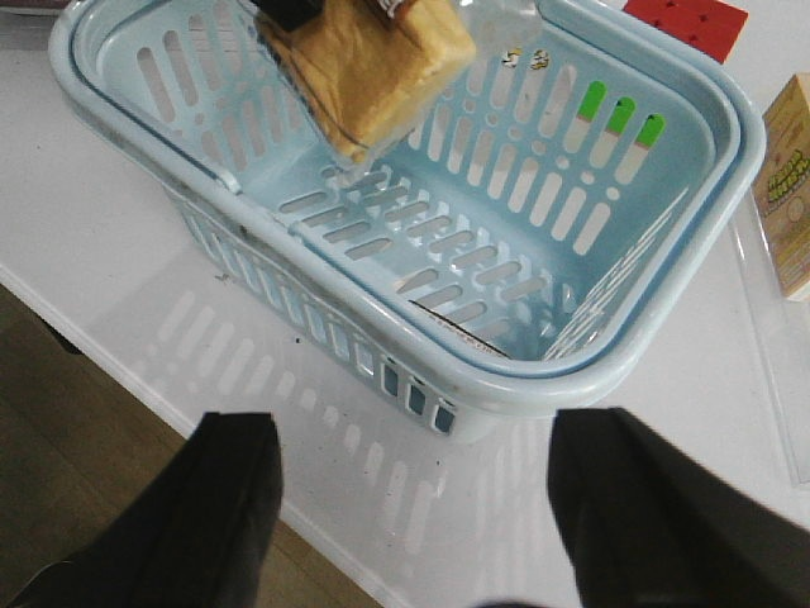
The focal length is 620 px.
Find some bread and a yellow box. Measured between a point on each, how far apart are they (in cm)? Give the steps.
Bread: at (367, 72), depth ~ 26.7 cm
Yellow box: at (782, 184), depth ~ 48.1 cm
Gap in the image plane ~ 30.6 cm
Depth gap = 48.1 - 26.7 = 21.4 cm
Distance = sqrt(gap in the image plane**2 + depth gap**2) = sqrt(30.6**2 + 21.4**2) = 37.3 cm
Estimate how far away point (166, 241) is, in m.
0.467
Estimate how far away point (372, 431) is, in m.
0.407
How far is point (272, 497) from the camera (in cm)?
11.0
